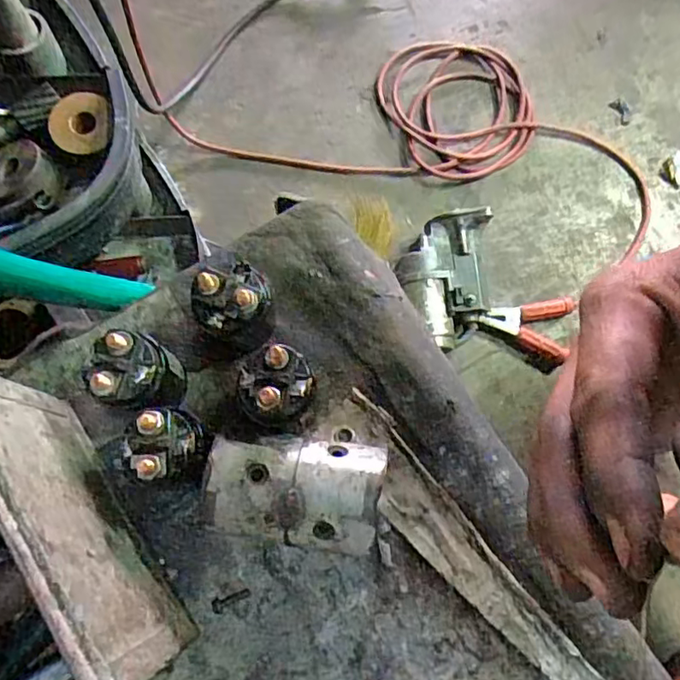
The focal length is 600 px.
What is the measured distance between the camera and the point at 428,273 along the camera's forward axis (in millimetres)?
960

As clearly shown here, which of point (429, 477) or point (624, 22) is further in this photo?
point (624, 22)

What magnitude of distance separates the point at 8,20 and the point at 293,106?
79.7 cm

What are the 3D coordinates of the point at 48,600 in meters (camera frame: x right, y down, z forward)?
(-0.127, 0.114, 0.273)

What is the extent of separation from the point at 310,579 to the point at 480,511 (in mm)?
123

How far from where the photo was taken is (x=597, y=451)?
15.9 centimetres

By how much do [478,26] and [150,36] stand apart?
68.1 cm

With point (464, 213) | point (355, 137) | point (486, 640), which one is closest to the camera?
point (486, 640)

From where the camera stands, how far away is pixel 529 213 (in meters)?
1.086

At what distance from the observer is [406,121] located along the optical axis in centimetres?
113.1

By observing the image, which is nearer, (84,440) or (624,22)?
(84,440)

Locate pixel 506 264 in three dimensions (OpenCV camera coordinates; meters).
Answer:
(0.297, -0.134, 1.060)

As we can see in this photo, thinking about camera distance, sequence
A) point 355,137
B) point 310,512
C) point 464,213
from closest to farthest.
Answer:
point 310,512 < point 464,213 < point 355,137

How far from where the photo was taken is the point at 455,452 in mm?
421

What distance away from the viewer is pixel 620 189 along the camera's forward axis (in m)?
1.096

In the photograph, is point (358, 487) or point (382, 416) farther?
point (382, 416)

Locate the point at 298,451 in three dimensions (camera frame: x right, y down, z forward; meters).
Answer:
(-0.025, 0.068, 0.371)

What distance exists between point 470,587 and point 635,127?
1.048 meters

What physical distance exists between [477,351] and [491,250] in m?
0.192

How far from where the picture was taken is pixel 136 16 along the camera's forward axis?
1221 millimetres

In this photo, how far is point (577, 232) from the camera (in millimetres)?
1075

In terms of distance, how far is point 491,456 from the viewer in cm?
42.1

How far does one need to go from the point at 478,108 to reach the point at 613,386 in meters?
1.102
